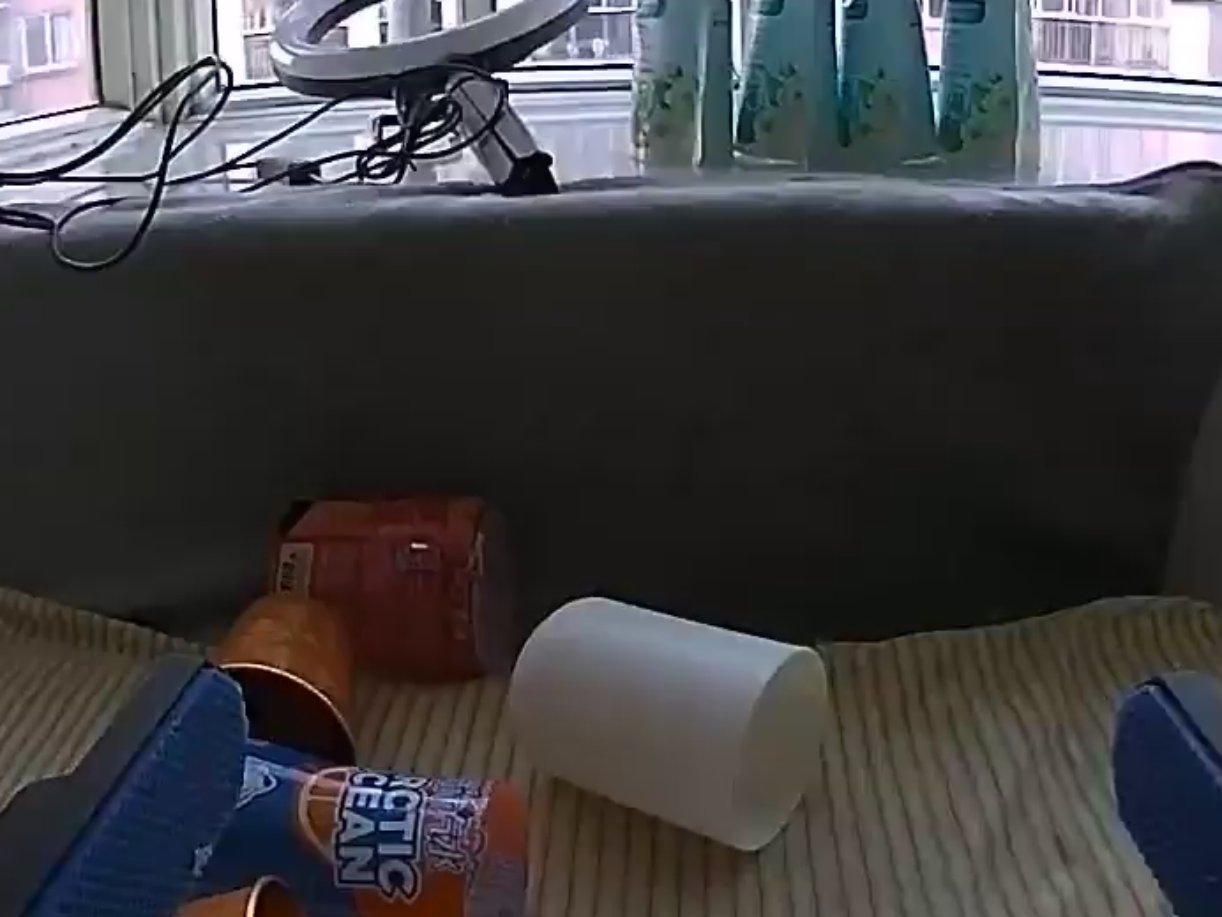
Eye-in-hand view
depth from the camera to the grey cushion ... 49.3 centimetres
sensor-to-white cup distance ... 33.7 centimetres
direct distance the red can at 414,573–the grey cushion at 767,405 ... 17.4 centimetres
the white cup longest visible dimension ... 11.4 centimetres
